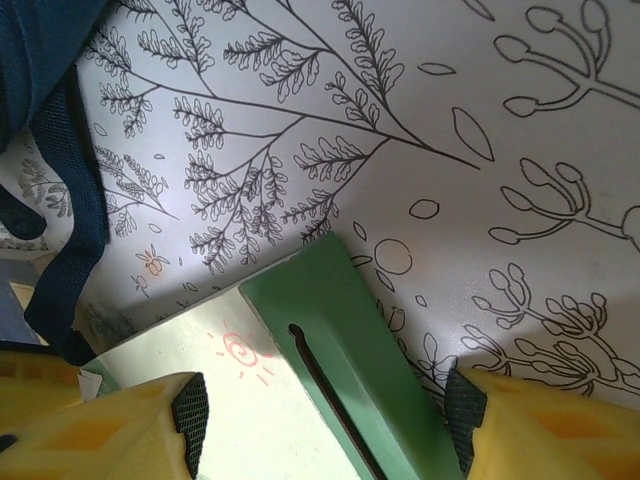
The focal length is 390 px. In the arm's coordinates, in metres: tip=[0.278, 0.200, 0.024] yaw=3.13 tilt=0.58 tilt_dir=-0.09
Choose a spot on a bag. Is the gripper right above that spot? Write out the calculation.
Bag: at (45, 67)
Going straight down, the gripper lands at: (327, 388)
Error right in the image ≈ -0.084 m
Error up in the image ≈ 0.073 m
Image right, in the arm's axes = (cos(yaw), sin(yaw)) = (cos(3.13), sin(3.13)) = (-1.000, 0.012)
Image up, in the arm's axes = (-sin(yaw), cos(yaw)) = (-0.012, -1.000)
Move = error right × image right + error up × image up = -0.084 × (-1.000, 0.012) + 0.073 × (-0.012, -1.000) = (0.083, -0.074) m
New position = tip + move = (0.278, 0.200) + (0.083, -0.074) = (0.361, 0.126) m
Distance to move = √(0.083² + (-0.074)²) = 0.111 m
Lined up (within 0.02 m)? 0.111 ≥ 0.02, so no
